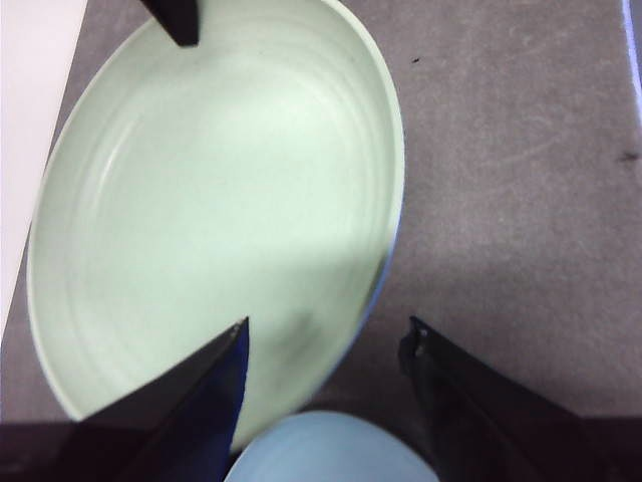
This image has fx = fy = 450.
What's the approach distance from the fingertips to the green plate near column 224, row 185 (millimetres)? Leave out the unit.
115
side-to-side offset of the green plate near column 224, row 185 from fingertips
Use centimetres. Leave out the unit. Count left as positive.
5
